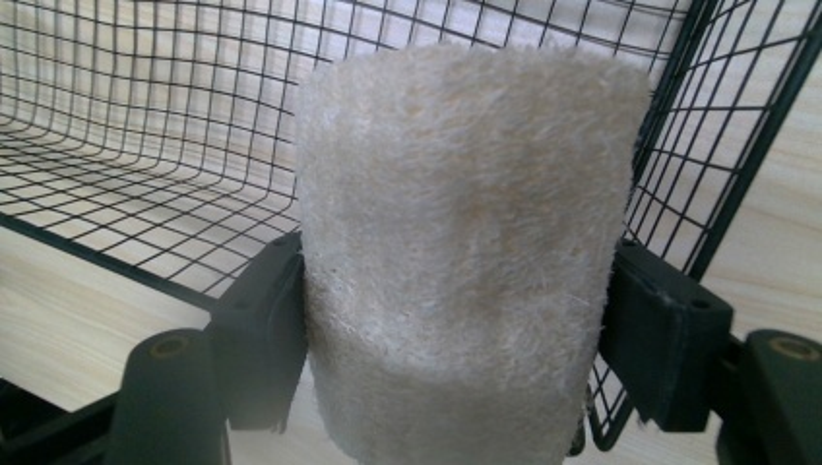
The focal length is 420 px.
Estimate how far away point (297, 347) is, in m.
0.083
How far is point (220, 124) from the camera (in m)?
0.206
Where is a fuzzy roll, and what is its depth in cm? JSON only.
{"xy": [456, 252], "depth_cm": 6.2}
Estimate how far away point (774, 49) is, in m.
0.137
